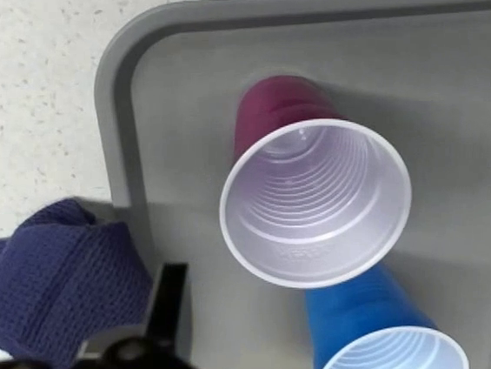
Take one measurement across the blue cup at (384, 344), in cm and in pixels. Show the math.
Physical span: about 8.2 cm
Edge pixels: (314, 351), (452, 339)
Apparent span = sqrt((452 - 314)^2 + (351 - 339)^2) = 139 px
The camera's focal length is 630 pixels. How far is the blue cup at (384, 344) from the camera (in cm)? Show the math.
Distance from the camera = focal length * physical span / apparent span = 630 * 8.2 / 139 = 37.2 cm
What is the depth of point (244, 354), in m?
0.507
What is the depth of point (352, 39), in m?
0.386
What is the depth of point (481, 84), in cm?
40.9
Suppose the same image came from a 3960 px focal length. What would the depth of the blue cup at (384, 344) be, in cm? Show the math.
Distance from the camera = focal length * physical span / apparent span = 3960 * 8.2 / 139 = 233.6 cm
